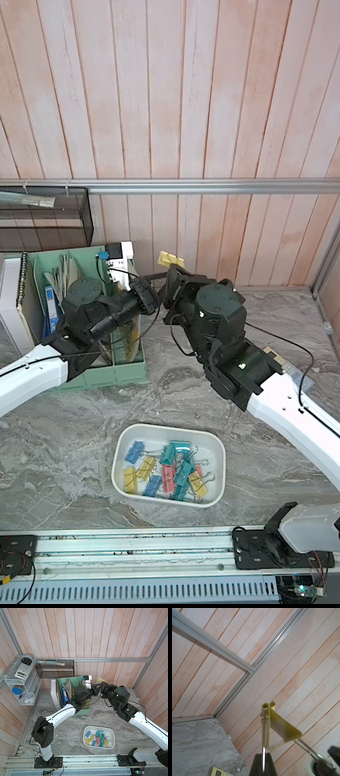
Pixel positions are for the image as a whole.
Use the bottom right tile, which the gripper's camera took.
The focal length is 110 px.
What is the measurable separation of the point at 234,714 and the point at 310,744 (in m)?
0.46

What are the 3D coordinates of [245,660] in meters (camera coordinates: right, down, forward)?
(-0.055, -0.153, 0.597)

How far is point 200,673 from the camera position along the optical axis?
1.553 feet

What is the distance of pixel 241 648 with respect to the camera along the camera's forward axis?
1.723 feet

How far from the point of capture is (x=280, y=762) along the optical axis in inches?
22.71

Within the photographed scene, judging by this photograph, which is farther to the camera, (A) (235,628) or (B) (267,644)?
(B) (267,644)

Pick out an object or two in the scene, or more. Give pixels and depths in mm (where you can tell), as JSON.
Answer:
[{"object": "walls", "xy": [330, 678], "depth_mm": 530}, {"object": "yellow clip", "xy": [280, 725]}]

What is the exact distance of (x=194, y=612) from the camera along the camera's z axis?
0.33 m

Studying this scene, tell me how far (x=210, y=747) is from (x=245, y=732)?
20.6cm

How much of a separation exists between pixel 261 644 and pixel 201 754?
56.5 cm

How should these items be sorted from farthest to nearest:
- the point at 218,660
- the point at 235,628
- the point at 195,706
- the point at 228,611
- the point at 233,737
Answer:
the point at 233,737 > the point at 195,706 > the point at 218,660 > the point at 235,628 > the point at 228,611

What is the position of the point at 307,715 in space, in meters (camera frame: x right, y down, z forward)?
(0.264, 0.116, 0.555)

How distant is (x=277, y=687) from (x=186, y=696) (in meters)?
0.44

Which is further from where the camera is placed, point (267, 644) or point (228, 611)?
point (267, 644)

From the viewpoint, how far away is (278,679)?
0.63 meters

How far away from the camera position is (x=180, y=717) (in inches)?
22.08

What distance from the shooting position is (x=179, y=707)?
515 millimetres

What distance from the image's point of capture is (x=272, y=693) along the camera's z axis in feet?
2.08
